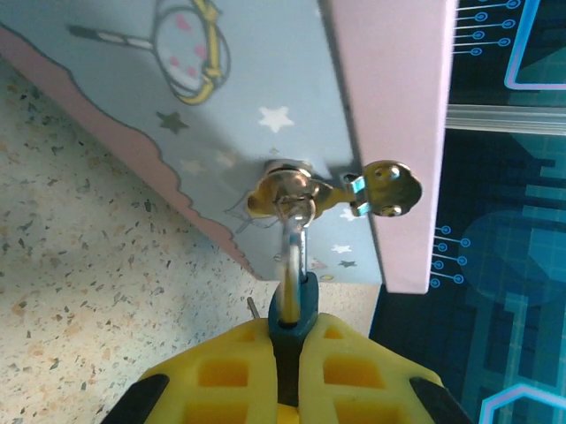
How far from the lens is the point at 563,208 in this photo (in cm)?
63.0

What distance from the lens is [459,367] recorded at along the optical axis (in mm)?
615

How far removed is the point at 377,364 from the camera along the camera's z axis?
0.067 meters

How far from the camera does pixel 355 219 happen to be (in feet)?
0.279

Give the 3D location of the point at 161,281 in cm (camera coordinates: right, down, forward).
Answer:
(-5.2, 3.0, 14.8)

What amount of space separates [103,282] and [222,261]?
7.0 centimetres

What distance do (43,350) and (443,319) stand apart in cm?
68.1

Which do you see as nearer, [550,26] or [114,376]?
[114,376]

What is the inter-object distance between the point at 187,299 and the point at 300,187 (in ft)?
0.387

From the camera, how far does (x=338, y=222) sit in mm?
88

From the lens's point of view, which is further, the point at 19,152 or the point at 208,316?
the point at 208,316

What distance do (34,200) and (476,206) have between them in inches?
29.65

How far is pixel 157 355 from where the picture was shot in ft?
0.503

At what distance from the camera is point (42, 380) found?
0.359ft

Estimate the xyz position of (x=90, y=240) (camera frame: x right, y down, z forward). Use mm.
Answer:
(-65, 10, 116)

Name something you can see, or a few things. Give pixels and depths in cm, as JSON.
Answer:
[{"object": "dark teal padlock", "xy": [293, 309], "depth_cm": 7.7}, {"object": "brass hasp", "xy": [288, 190], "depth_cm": 7.0}]

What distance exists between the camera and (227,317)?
7.82 inches

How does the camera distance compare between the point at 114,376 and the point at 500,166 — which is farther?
the point at 500,166
